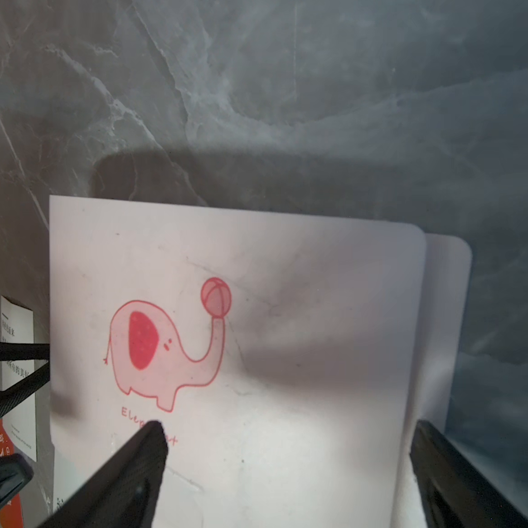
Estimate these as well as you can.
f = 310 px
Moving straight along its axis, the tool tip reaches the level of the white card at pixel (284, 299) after 2.6 cm.
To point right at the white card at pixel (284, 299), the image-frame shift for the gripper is up.
